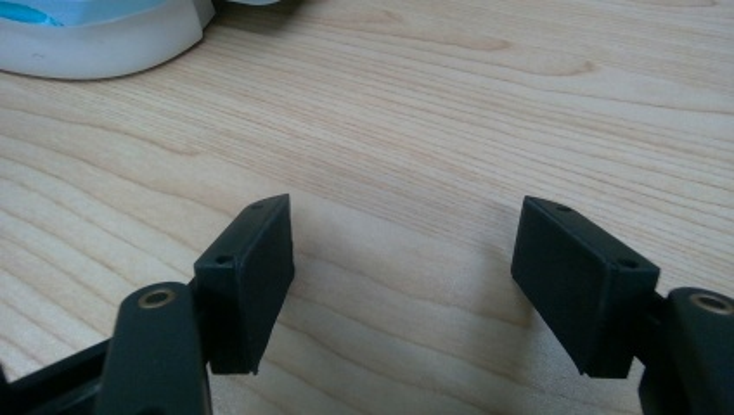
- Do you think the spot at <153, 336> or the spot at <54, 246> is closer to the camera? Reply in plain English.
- The nearer one is the spot at <153, 336>.
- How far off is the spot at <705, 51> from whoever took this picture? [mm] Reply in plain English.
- Estimated at 149 mm.
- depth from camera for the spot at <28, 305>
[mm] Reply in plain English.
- I'd say 102 mm.
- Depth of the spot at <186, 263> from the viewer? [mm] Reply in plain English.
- The camera is 108 mm from the spot at <186, 263>.
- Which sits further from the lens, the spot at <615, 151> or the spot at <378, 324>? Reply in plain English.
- The spot at <615, 151> is farther.
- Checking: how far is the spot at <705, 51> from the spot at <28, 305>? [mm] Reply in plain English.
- About 248 mm apart.
